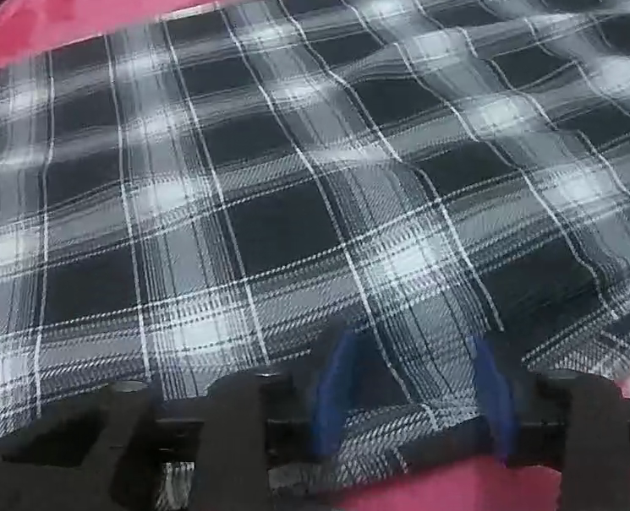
How far is the spot at pixel (384, 343) from where the picture was taken? Report lengths in cm. No need to be exact. Don't use digits.
Answer: sixteen centimetres
Looking at this photo, what's the depth of the spot at pixel (512, 285)? Report lengths in cm. No need to be exact. Don't use digits.
Answer: seventeen centimetres
What distance separates the spot at pixel (611, 144) from the camera? Report lengths in cm. No need to be exact. Don't use digits.
Answer: twenty centimetres
Assess if the spot at pixel (251, 279) is at a larger distance from the camera than the spot at pixel (606, 456). Yes or no?
Answer: yes
